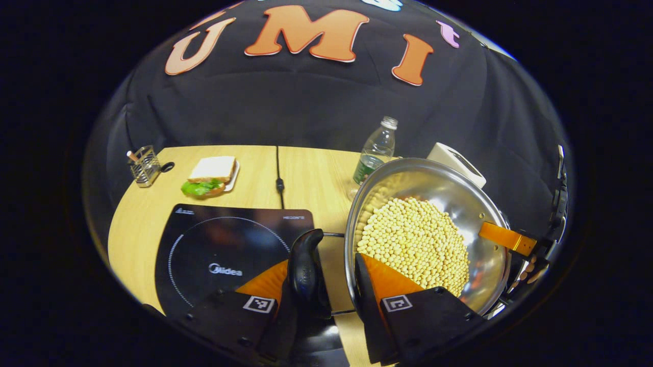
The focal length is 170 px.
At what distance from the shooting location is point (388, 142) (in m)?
0.259

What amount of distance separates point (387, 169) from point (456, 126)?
817 millimetres

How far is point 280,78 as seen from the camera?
0.394 m

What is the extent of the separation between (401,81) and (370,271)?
66.7 cm

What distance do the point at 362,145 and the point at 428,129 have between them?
347 millimetres

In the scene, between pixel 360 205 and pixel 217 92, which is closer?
pixel 360 205

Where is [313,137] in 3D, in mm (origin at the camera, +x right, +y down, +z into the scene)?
(-49, -205, 587)

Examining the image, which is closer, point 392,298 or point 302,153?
point 392,298

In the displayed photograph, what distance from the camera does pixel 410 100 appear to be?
0.506m

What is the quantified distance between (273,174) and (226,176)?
0.125 metres

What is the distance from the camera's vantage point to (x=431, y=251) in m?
0.157

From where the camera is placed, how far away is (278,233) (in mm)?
237

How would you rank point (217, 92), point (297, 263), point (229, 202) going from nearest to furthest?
1. point (297, 263)
2. point (229, 202)
3. point (217, 92)

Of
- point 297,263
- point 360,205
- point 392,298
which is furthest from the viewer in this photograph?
point 360,205

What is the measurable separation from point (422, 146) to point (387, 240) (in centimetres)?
71.8

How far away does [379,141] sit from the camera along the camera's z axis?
0.264 metres

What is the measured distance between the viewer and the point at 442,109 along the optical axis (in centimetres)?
53.1

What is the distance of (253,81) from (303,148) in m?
0.325

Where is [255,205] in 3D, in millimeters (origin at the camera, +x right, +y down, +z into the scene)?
(-151, 47, 321)

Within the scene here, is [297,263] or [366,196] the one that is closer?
[297,263]

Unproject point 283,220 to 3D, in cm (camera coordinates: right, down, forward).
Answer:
(-7.1, 6.5, 25.9)

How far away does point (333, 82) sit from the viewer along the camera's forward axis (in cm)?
43.6

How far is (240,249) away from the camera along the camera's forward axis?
198mm
